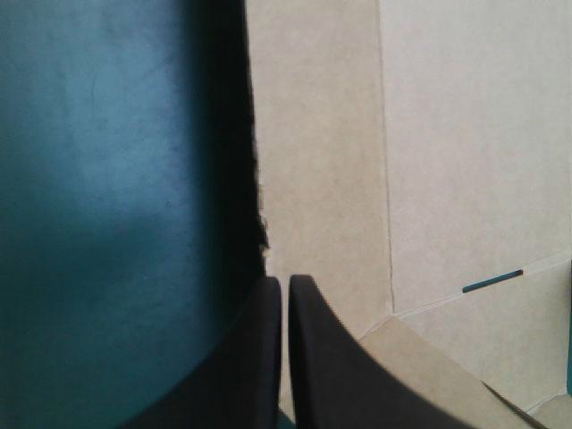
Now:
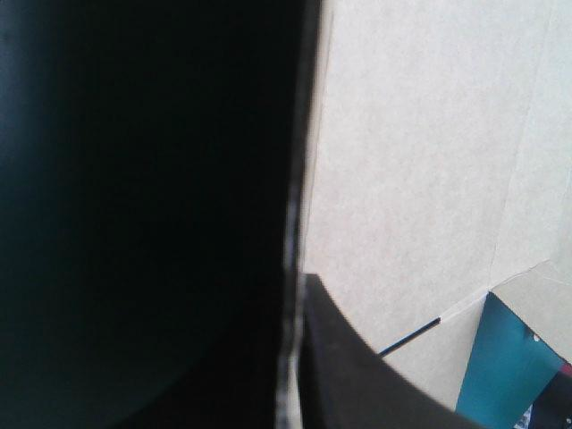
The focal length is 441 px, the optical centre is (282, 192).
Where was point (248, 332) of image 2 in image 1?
on the gripper
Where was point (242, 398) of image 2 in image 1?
on the gripper
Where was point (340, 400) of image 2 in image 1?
on the gripper
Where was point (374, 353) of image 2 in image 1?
on the gripper
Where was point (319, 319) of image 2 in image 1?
on the gripper
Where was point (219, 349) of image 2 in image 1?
on the gripper
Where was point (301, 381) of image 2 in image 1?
on the gripper
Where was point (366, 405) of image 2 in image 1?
on the gripper
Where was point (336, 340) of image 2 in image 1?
on the gripper
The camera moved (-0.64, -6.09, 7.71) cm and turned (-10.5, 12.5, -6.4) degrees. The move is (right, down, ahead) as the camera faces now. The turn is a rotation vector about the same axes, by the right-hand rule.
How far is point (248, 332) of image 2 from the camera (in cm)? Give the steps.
Match in image 1: it moves with the camera, so can't triangulate
Depth by eye ≈ 8.7 cm
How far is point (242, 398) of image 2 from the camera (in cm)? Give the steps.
Match in image 1: it moves with the camera, so can't triangulate
Depth by eye ≈ 6.5 cm
